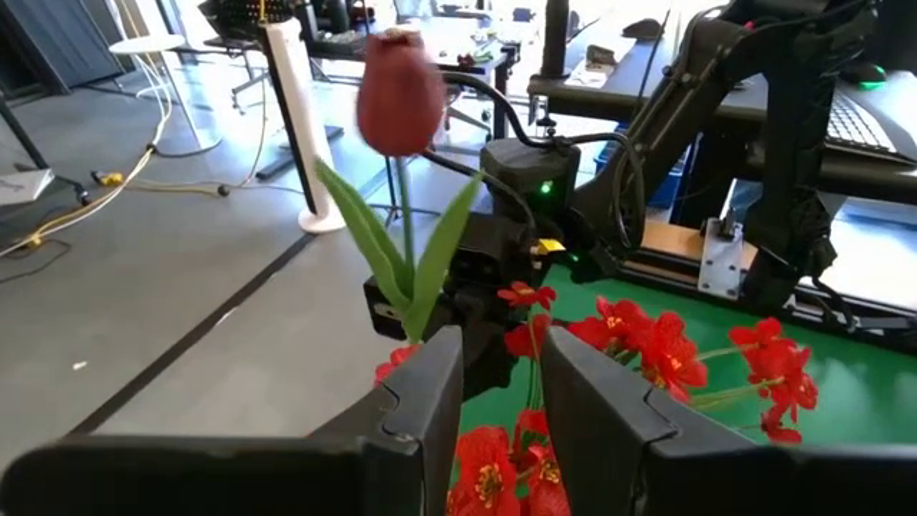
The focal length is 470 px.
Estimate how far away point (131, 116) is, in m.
3.528
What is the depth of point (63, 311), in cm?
191.1
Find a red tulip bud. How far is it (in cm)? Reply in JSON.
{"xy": [403, 91], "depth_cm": 16.1}
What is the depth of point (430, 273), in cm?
22.4
